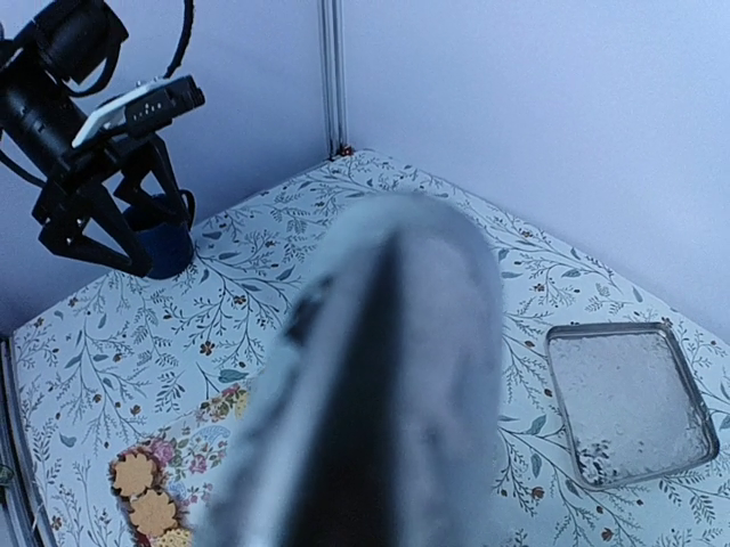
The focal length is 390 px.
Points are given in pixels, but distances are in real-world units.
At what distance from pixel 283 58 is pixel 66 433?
0.640 metres

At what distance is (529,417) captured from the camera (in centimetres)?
32.5

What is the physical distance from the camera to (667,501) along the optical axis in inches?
9.39

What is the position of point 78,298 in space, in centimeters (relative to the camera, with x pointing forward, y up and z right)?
(44.8, -3.8, -41.1)

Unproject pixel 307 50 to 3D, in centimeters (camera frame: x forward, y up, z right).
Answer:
(62.1, 39.9, -10.7)

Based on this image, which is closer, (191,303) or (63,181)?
(63,181)

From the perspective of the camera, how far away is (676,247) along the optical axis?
39.1cm

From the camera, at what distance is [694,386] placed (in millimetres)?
317

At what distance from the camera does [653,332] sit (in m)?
0.385

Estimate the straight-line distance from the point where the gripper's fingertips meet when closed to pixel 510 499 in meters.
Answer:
0.252

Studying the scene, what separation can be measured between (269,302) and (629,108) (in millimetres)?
492

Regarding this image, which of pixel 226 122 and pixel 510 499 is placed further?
pixel 226 122

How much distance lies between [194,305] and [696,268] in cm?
64.2

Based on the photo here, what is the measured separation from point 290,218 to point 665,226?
0.526 m

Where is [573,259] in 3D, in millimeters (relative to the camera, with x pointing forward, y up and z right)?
(488, 17, 287)

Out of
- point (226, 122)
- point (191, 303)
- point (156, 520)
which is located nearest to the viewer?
point (156, 520)

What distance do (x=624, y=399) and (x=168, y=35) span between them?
2.396ft

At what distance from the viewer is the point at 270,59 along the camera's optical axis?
581mm

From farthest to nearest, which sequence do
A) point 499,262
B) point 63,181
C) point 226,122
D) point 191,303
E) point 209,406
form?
point 226,122, point 499,262, point 191,303, point 209,406, point 63,181

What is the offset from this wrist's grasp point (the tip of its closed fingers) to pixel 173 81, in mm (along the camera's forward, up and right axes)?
(116, 175, -125)

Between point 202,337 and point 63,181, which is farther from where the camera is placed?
point 202,337

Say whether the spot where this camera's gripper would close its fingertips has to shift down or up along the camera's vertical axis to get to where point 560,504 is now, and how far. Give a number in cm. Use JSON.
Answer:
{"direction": "down", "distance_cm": 14.4}

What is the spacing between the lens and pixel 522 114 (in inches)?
18.84

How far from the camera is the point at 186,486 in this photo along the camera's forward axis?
275mm

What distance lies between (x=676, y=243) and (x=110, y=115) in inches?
23.81

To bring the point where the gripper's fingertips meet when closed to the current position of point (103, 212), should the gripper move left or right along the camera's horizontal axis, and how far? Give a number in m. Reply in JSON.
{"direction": "left", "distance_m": 0.171}

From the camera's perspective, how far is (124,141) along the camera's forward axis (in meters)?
0.238
